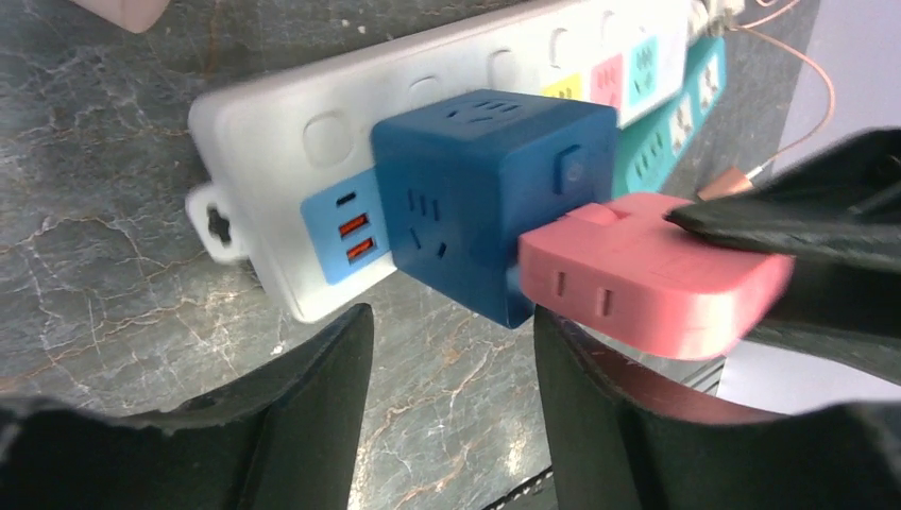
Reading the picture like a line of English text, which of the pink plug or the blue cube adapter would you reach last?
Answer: The pink plug.
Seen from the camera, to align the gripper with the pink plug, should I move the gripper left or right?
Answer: Right.
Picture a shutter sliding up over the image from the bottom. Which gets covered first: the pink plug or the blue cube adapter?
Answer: The pink plug.
